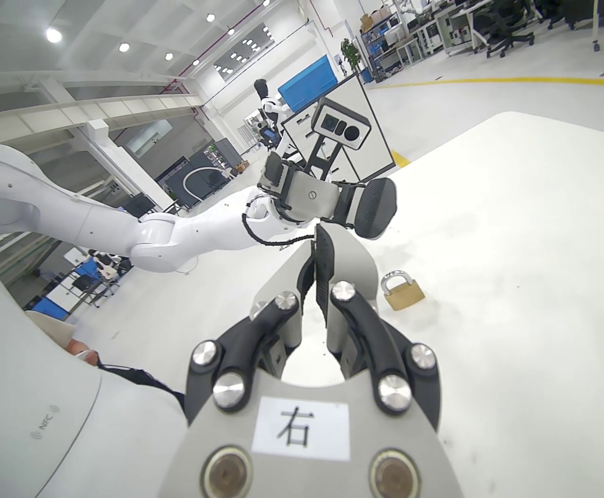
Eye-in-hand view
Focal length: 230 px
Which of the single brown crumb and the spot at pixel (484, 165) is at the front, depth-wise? No single brown crumb in view, so I can't say.
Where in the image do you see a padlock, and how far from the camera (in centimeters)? (401, 292), 28.3 cm
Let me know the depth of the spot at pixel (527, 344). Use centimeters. 18.9 cm
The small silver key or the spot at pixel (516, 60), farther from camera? The camera can't see the small silver key from here.
